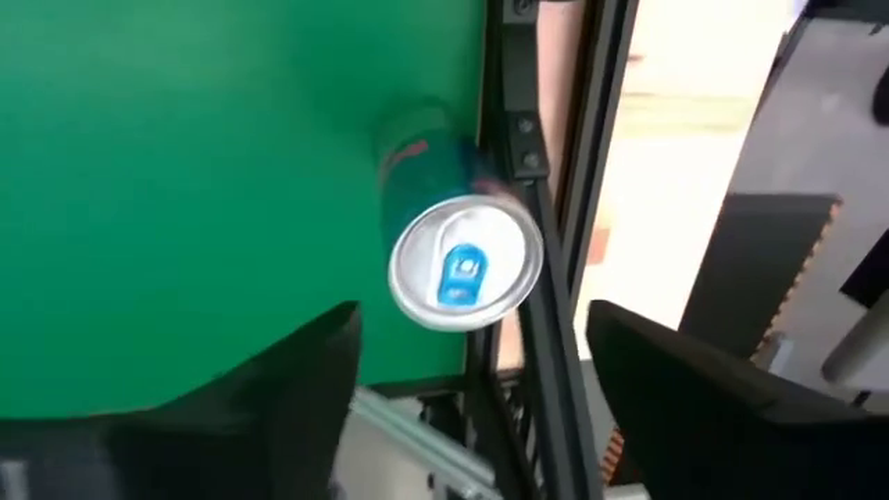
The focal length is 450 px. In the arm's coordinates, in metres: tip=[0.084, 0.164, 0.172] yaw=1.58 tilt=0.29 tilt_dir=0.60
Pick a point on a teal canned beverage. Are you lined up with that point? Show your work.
Teal canned beverage: at (463, 267)
Where the gripper would land: (454, 230)
Offset right in the image ~ 0.003 m
Offset up in the image ~ -0.014 m
Image right, in the arm's axes = (cos(yaw), sin(yaw)) = (cos(1.58), sin(1.58)) = (-0.009, 1.000)
Image up, in the arm's axes = (-sin(yaw), cos(yaw)) = (-1.000, -0.009)
Move = offset right * image right + offset up * image up = 0.003 * (-0.009, 1.000) + (-0.014) * (-1.000, -0.009) = (0.014, 0.003) m
Goal = tip + move = (0.084, 0.164) + (0.014, 0.003) = (0.098, 0.167) m
Length of the move = sqrt(0.014**2 + 0.003**2) = 0.014 m
Lined up (within 0.02 m)? 0.014 < 0.02, so yes
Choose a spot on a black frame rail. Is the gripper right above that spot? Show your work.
Black frame rail: at (517, 139)
Where the gripper would land: (454, 230)
Offset right in the image ~ 0.045 m
Offset up in the image ~ -0.002 m
Image right, in the arm's axes = (cos(yaw), sin(yaw)) = (cos(1.58), sin(1.58)) = (-0.009, 1.000)
Image up, in the arm's axes = (-sin(yaw), cos(yaw)) = (-1.000, -0.009)
Move = offset right * image right + offset up * image up = 0.045 * (-0.009, 1.000) + (-0.002) * (-1.000, -0.009) = (0.002, 0.045) m
Goal = tip + move = (0.084, 0.164) + (0.002, 0.045) = (0.086, 0.209) m
Length of the move = sqrt(0.002**2 + 0.045**2) = 0.045 m
Lined up (within 0.02 m)? 0.045 >= 0.02, so no
